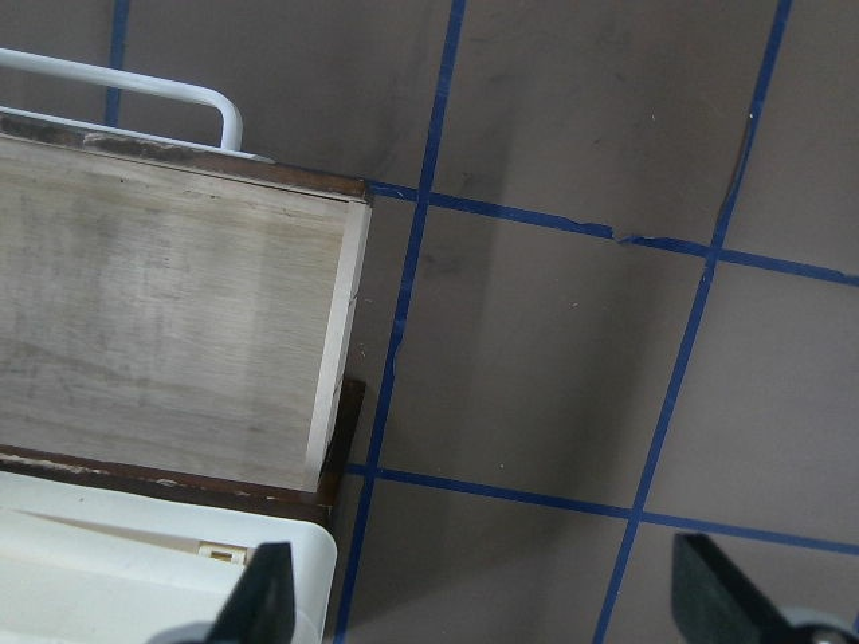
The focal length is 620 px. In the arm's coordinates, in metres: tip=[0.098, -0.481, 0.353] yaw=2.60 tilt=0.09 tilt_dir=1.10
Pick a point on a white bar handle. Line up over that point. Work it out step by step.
White bar handle: pixel (14, 59)
Going straight down, the gripper lands at: (445, 317)
Gap right in the image ≈ -0.228 m
Gap up in the image ≈ 0.170 m
Image right, in the arm's axes = (cos(yaw), sin(yaw)) = (cos(2.60), sin(2.60)) = (-0.857, 0.516)
Image up, in the arm's axes = (-sin(yaw), cos(yaw)) = (-0.516, -0.857)
Move = gap right · image right + gap up · image up = -0.228 · (-0.857, 0.516) + 0.170 · (-0.516, -0.857) = (0.108, -0.263) m
Goal = tip + move = (0.098, -0.481) + (0.108, -0.263) = (0.206, -0.744) m
Length of the move = √(0.108² + (-0.263)²) = 0.284 m
Lined up before the move (within 0.02 m)? 0.284 ≥ 0.02, so no
